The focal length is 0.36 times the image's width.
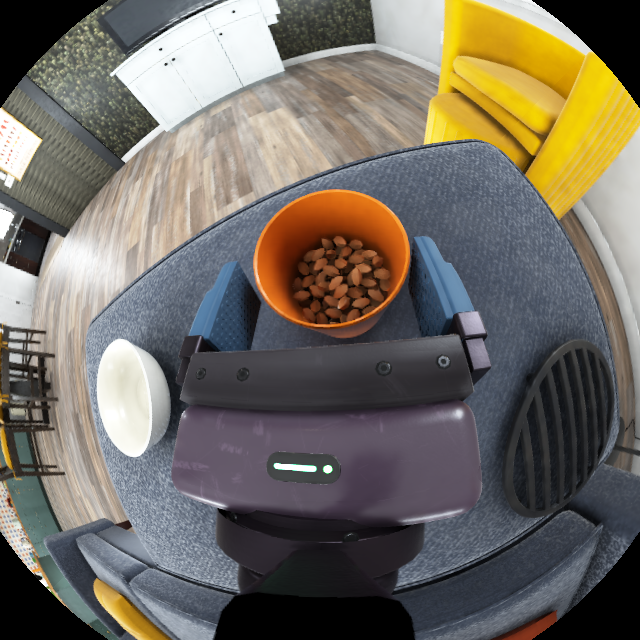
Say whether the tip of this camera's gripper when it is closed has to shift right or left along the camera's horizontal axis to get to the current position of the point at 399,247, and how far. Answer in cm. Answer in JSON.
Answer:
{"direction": "right", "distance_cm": 3.8}

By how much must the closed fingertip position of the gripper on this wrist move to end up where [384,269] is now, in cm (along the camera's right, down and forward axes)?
(3.8, -0.6, 1.5)

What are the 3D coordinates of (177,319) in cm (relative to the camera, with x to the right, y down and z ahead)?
(-15.4, -0.1, 21.8)

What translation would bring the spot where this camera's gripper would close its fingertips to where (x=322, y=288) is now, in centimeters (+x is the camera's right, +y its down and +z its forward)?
(-0.2, 0.6, 2.5)

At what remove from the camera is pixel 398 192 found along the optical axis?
197mm

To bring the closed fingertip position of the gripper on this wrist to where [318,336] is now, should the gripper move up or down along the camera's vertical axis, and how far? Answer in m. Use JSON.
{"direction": "down", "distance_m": 0.040}

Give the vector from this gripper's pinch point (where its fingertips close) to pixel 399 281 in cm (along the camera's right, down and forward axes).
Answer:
(3.2, 1.0, -2.9)

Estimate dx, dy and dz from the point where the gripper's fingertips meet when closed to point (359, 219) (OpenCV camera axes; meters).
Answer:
(0.021, -0.036, 0.005)

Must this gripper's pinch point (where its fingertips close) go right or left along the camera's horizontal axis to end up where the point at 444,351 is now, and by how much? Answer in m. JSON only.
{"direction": "right", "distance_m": 0.032}

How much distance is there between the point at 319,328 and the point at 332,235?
0.085 m

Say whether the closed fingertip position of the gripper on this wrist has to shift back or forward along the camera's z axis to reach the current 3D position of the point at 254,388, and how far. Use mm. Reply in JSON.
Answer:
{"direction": "back", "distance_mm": 63}

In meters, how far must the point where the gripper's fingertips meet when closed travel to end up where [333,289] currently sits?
0.024

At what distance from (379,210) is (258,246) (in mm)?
69

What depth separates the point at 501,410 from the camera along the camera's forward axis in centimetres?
14.0

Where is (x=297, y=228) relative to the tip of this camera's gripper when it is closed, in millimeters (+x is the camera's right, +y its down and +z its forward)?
(-18, -31, 10)

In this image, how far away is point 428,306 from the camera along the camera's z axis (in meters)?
0.094

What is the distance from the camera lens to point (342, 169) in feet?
0.756

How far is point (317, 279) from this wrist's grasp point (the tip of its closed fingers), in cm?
3.0

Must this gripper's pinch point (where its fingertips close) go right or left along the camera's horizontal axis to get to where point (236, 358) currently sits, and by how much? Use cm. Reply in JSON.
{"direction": "left", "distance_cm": 3.2}

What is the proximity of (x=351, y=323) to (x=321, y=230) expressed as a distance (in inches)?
3.23
